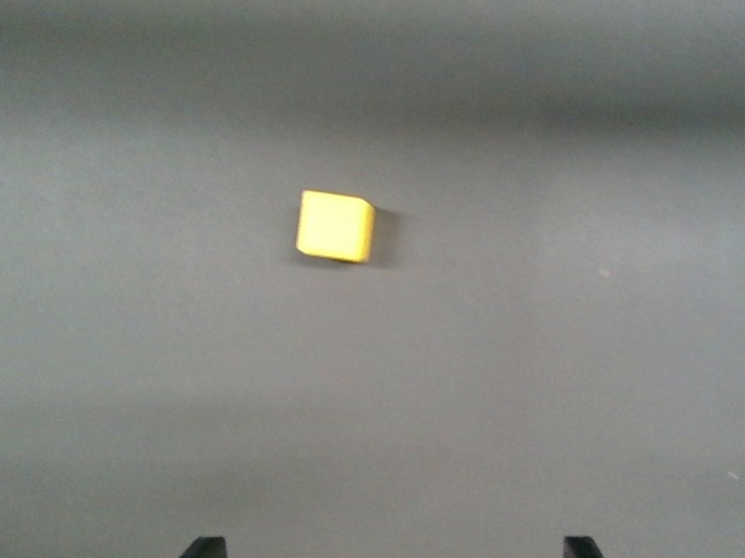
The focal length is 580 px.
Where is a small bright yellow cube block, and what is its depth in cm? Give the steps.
Pixel: (336, 222)
Endpoints: (300, 221), (372, 232)
Size in the image = √((372 − 300)² + (232 − 221)²) = 73 px
Actual size ≈ 6.1 cm
Distance = focal length × actual size / size in the image = 580 × 6.1 / 73 = 48.5 cm
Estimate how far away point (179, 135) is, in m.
0.51
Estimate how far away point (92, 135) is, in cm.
51.2
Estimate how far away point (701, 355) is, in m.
0.53
